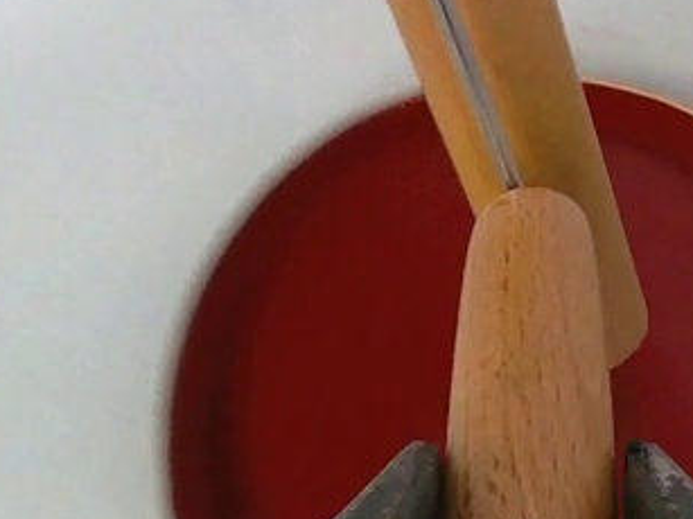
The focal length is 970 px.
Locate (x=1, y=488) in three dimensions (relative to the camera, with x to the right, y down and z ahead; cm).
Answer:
(-13.2, 9.0, 40.2)

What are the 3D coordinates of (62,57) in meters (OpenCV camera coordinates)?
(-0.118, -0.085, 0.457)

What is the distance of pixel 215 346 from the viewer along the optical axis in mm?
408

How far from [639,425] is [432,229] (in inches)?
4.84

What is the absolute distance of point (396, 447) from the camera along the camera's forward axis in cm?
39.7

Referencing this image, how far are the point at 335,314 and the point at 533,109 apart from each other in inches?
9.53

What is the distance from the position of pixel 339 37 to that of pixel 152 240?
0.123 metres

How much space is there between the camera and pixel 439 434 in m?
0.397

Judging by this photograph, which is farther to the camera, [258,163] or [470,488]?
[258,163]

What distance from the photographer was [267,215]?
41.6cm

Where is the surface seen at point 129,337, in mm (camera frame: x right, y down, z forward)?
(-86, 33, 418)

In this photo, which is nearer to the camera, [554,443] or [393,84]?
[554,443]

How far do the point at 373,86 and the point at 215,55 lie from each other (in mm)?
70

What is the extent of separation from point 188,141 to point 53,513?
0.163m

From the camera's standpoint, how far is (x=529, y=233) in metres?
0.158

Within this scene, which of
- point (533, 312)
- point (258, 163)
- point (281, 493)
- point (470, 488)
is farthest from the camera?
point (258, 163)

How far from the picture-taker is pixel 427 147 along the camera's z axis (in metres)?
0.434

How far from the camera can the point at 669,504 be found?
0.108m

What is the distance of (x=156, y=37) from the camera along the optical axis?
45.8cm

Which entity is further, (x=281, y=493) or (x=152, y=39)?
(x=152, y=39)

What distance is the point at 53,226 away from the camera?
0.434 metres

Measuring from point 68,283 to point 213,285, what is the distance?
6.3 cm

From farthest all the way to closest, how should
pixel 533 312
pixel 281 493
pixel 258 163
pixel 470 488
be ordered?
pixel 258 163
pixel 281 493
pixel 533 312
pixel 470 488
